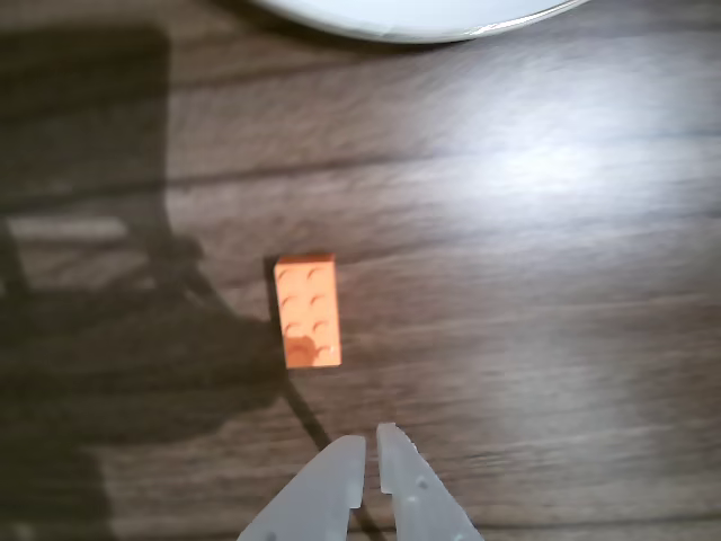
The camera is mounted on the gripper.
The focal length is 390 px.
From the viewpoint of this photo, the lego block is 4 inches away.
